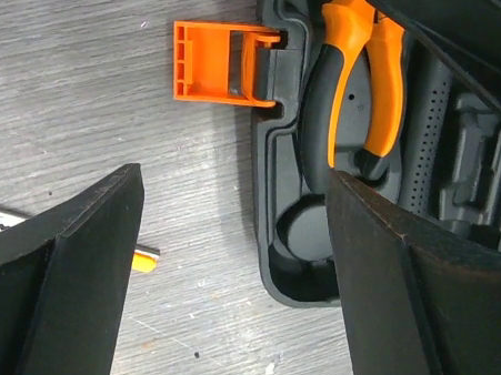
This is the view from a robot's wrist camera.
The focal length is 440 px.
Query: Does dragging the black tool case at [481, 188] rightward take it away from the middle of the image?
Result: yes
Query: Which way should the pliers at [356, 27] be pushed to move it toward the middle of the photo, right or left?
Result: left
